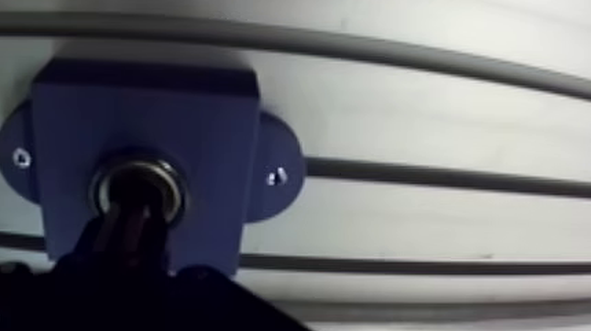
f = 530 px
- closer one (the point at (564, 315), the point at (7, 194)): The point at (7, 194).
- depth to the point at (561, 128): 214 mm.
- the point at (561, 117) vs the point at (112, 26) nearer: The point at (112, 26).
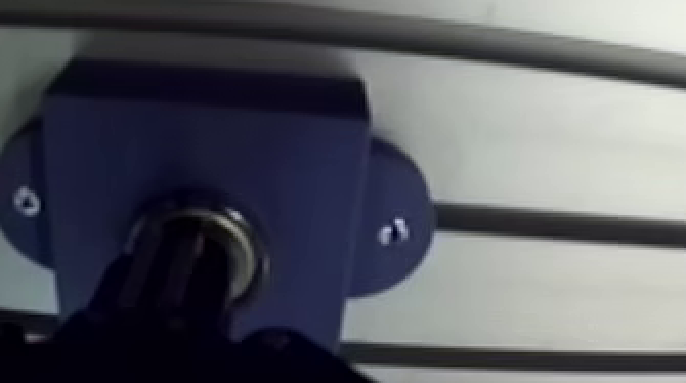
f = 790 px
- depth to the point at (27, 205): 199 mm.
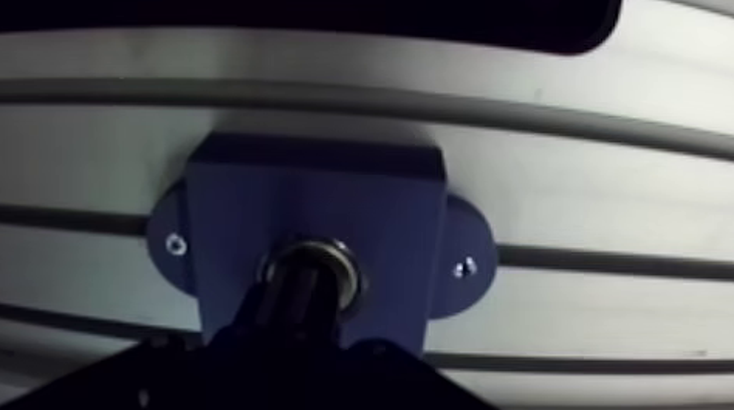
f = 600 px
- depth to the point at (620, 367): 226 mm.
